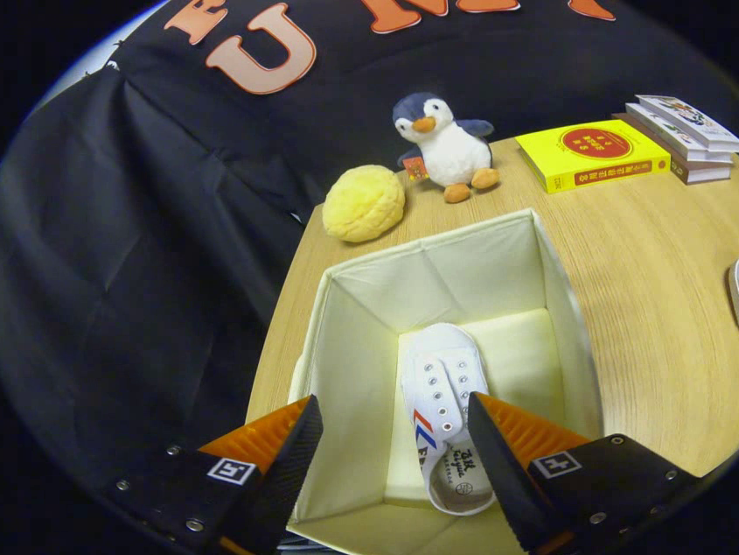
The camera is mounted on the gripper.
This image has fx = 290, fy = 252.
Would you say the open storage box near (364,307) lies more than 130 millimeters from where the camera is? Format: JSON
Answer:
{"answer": true}
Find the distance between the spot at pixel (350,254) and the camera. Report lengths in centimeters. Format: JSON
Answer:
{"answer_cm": 54.2}
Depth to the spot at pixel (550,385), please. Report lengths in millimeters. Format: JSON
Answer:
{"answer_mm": 220}
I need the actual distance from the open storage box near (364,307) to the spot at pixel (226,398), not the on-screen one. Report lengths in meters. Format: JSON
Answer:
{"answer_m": 0.709}
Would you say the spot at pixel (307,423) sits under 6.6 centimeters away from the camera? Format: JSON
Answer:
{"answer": false}
